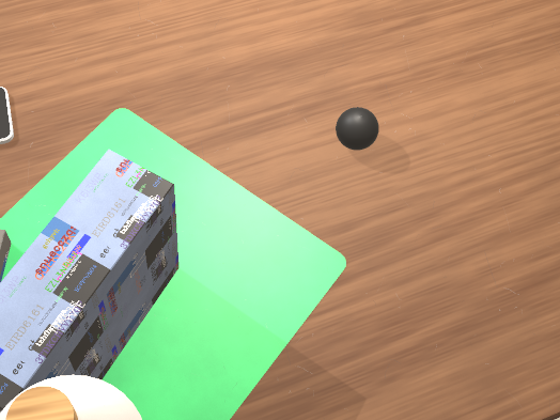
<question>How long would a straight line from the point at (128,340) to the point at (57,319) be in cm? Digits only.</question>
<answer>16.0</answer>
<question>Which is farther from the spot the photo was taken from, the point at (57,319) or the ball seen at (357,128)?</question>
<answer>ball seen at (357,128)</answer>
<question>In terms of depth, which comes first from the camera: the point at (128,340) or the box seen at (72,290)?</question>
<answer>box seen at (72,290)</answer>
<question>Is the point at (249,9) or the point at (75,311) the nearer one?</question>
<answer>point at (75,311)</answer>
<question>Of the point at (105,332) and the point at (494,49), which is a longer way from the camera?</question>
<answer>point at (494,49)</answer>
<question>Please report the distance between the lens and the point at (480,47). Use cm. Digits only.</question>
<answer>89.0</answer>
